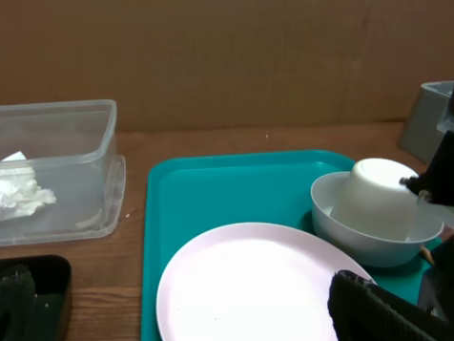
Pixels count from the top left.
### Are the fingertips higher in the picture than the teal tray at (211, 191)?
no

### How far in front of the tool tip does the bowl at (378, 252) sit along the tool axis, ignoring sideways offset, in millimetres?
148 millimetres

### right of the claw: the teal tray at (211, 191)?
yes

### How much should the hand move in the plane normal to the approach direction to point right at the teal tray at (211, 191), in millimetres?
right 38 millimetres, down 137 millimetres

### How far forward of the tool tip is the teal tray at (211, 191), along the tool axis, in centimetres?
29.8 centimetres

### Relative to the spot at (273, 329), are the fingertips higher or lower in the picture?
higher

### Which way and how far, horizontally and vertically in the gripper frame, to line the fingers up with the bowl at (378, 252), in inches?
right 7.0 inches, down 4.5 inches

